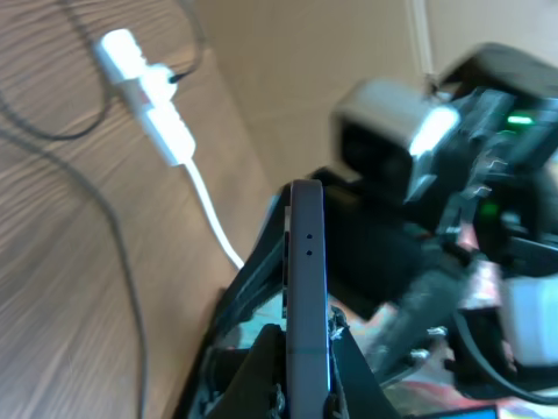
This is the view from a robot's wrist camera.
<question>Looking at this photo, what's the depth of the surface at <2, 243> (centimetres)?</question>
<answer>Estimated at 34.9 cm.</answer>
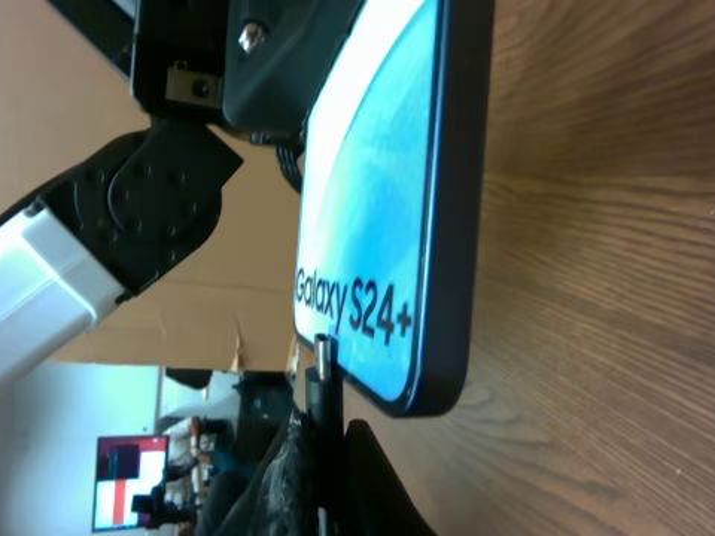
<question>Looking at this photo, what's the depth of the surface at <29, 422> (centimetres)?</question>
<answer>Estimated at 315.4 cm.</answer>
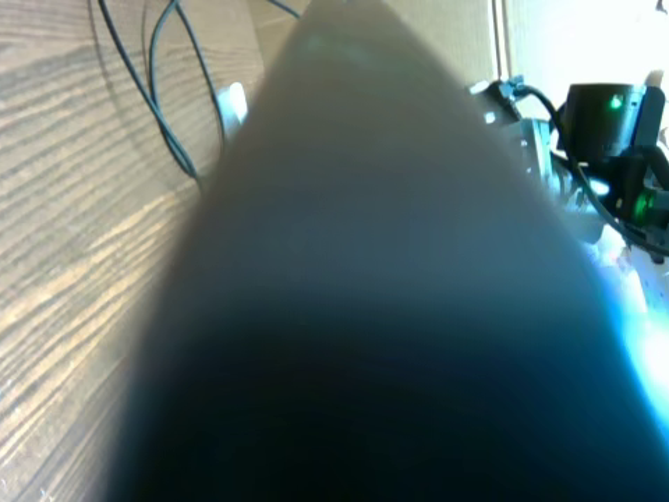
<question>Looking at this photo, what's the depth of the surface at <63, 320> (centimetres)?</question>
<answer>Estimated at 23.8 cm.</answer>
